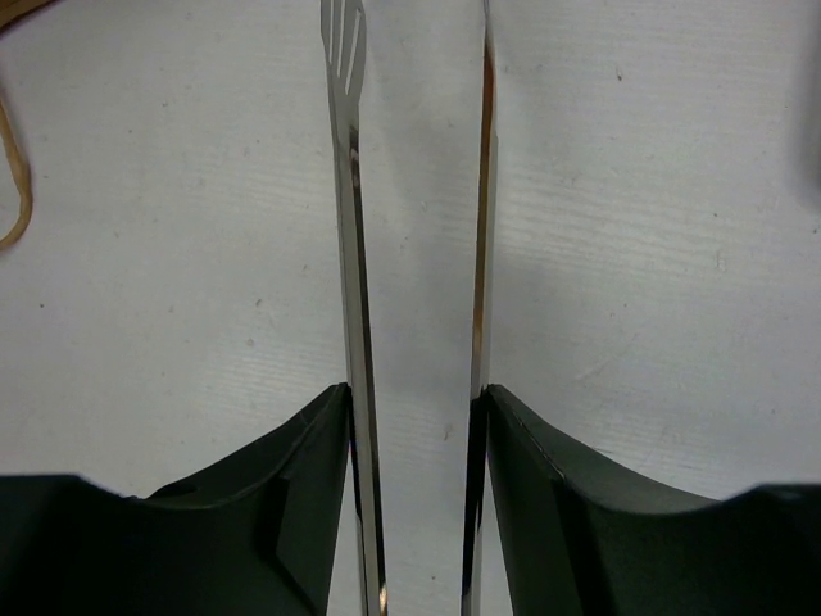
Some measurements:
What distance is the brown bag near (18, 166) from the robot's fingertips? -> 22.4 cm
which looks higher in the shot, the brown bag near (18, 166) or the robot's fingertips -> the brown bag near (18, 166)
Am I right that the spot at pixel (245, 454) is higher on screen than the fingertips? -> no
